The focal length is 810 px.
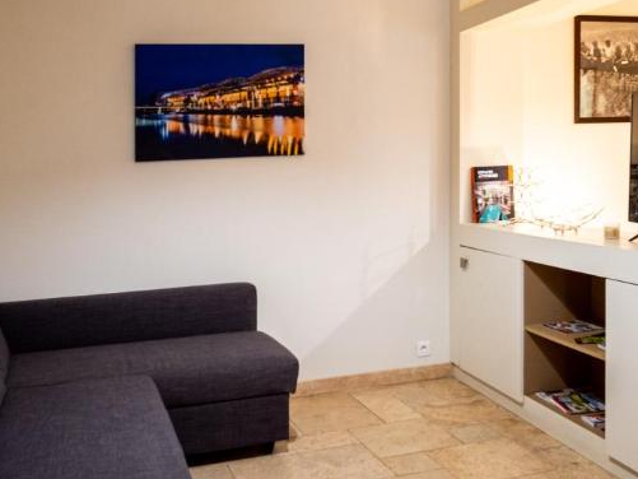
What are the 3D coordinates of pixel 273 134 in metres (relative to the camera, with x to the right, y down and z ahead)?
(-0.25, -0.59, 4.51)

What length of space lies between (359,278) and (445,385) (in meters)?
0.81

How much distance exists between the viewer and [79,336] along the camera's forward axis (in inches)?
162

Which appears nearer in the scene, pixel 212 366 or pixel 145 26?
pixel 212 366

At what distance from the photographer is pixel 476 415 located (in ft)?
13.6

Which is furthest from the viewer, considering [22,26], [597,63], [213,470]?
[597,63]

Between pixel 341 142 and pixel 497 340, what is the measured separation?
1.42m

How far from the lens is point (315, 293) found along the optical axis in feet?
15.3

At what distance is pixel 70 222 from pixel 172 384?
124 cm

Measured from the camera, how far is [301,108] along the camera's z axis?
4543mm

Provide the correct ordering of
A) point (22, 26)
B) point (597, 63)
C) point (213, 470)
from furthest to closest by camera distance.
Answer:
1. point (597, 63)
2. point (22, 26)
3. point (213, 470)

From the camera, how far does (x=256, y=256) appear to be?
4553mm

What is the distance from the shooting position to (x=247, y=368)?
11.9 ft

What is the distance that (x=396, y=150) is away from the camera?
4736 mm

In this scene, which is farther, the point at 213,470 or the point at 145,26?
the point at 145,26

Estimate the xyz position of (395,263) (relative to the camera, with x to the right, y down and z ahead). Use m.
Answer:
(0.46, 0.14, 4.77)

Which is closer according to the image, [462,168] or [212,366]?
[212,366]

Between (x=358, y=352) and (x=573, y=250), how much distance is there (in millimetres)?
1652

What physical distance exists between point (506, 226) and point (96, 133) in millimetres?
2266

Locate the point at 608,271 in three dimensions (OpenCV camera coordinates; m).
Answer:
(1.19, 0.13, 3.24)

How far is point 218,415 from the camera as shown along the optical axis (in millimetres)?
3598

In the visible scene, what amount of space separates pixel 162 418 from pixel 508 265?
2024 mm

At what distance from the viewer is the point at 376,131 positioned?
15.4 feet
